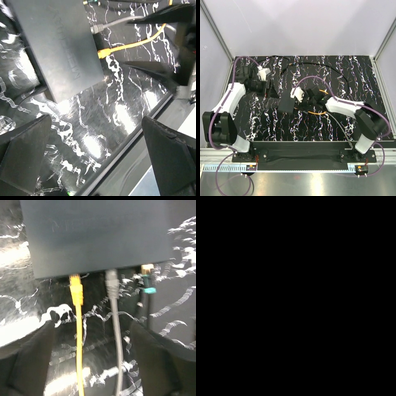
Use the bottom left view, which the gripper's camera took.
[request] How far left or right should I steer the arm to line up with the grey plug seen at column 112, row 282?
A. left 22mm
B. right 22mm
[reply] B
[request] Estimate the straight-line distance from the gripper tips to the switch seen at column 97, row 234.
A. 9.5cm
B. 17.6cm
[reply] A
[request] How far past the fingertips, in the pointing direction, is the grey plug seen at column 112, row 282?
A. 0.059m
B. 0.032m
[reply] A
